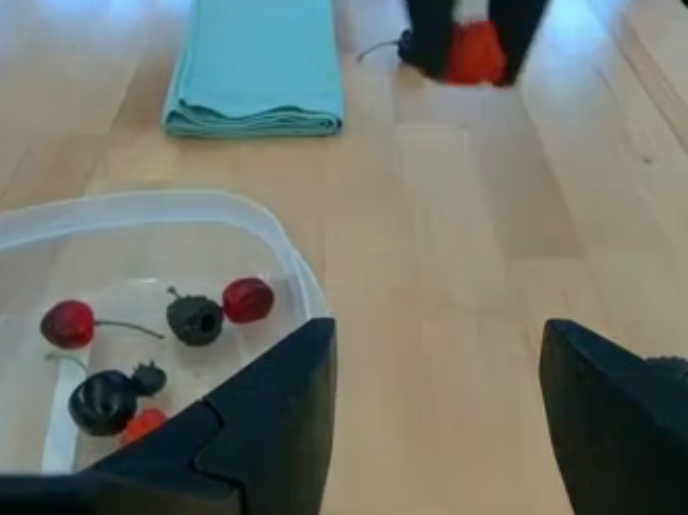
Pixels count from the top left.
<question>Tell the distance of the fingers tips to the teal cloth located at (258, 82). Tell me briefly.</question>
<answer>0.379 m away.</answer>
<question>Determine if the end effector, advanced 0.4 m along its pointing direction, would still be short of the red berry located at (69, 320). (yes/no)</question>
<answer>no</answer>
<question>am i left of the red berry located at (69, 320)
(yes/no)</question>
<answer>no</answer>
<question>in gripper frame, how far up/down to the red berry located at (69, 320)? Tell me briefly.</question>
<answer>Go 0.082 m down.</answer>
